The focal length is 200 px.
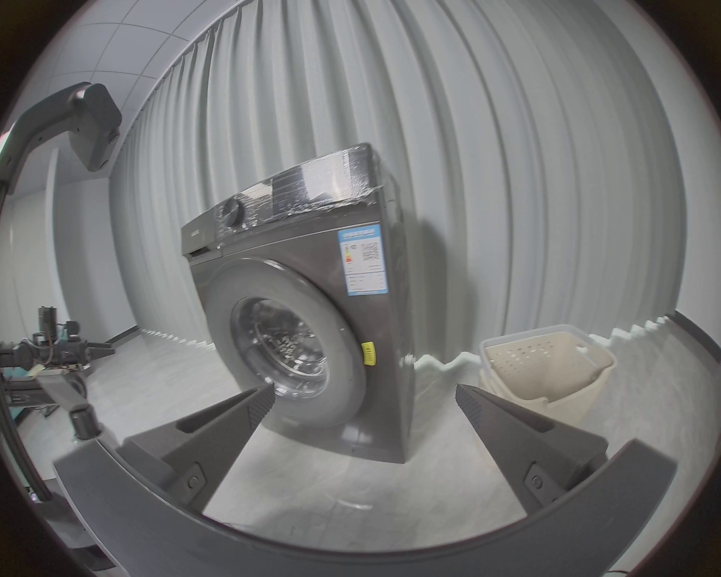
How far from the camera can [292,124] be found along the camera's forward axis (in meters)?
0.707

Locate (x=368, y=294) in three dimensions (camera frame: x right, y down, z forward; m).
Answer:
(0.013, 0.010, 0.324)

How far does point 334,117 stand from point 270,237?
0.708 meters

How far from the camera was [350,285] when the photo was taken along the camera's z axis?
328 millimetres

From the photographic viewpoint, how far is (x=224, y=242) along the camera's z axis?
377 mm

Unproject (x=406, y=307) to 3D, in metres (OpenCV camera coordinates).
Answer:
(0.106, 0.045, 0.451)

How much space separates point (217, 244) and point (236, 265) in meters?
0.077

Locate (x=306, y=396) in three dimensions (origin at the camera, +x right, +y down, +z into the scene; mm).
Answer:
(-149, 295, 479)

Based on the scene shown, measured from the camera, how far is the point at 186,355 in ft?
4.407

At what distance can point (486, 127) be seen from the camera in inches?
21.27

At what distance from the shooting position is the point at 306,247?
0.327 m

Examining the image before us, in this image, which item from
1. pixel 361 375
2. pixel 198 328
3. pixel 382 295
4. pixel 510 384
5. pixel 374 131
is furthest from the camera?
pixel 198 328

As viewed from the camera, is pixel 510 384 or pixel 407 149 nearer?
pixel 510 384

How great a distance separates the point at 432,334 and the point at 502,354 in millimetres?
402

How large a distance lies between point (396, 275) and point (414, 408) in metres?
0.652

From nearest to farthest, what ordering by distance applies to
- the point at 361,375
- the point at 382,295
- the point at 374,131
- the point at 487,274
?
the point at 382,295 → the point at 361,375 → the point at 374,131 → the point at 487,274

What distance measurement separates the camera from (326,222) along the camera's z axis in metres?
0.300

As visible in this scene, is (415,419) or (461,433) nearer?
(461,433)

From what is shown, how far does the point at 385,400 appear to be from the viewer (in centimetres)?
39.7

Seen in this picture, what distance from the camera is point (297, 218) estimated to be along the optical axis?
0.307 meters

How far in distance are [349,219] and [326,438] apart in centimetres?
65.5

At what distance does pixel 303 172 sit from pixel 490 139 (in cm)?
76.2

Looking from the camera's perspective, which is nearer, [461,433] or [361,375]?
[361,375]
